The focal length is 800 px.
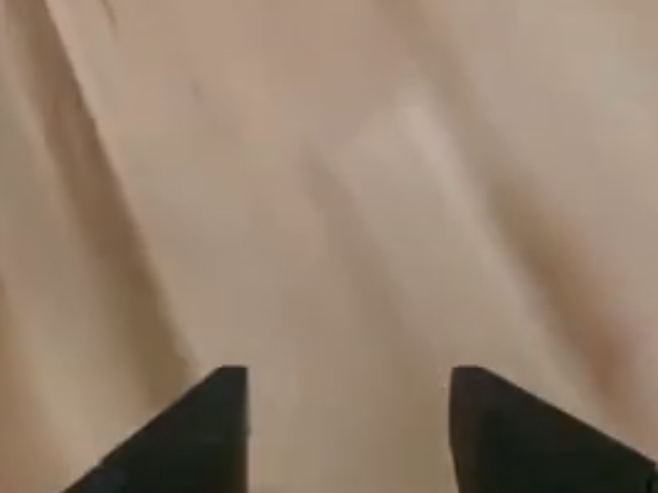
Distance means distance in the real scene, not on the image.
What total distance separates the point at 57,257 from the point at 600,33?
158 mm

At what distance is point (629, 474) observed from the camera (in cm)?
7.4

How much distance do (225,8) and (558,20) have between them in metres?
0.092

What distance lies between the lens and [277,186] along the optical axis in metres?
0.217

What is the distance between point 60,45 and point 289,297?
10.6cm

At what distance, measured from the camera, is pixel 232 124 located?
223mm

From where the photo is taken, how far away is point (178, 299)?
21.6 cm

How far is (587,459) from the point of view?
0.253ft

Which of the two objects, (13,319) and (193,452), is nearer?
(193,452)

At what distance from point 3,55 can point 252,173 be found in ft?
0.300

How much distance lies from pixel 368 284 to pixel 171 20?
0.322 ft

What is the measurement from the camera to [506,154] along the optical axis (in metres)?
0.207

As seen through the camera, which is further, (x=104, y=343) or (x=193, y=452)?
(x=104, y=343)

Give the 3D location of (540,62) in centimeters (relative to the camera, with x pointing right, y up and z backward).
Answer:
(5.4, 4.7, -21.0)

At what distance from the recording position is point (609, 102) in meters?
0.204

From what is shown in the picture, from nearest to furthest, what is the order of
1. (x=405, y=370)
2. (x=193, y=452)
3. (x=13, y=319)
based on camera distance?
(x=193, y=452) → (x=405, y=370) → (x=13, y=319)

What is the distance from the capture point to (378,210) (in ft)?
0.690

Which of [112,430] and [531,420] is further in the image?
[112,430]

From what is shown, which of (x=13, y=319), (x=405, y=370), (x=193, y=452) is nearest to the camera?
(x=193, y=452)

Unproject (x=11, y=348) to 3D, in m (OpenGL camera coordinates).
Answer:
(-0.091, -0.029, -0.223)

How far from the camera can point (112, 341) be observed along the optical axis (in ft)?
0.713

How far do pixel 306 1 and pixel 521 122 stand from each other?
69mm

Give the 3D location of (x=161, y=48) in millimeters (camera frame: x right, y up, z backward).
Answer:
(-49, 58, -232)
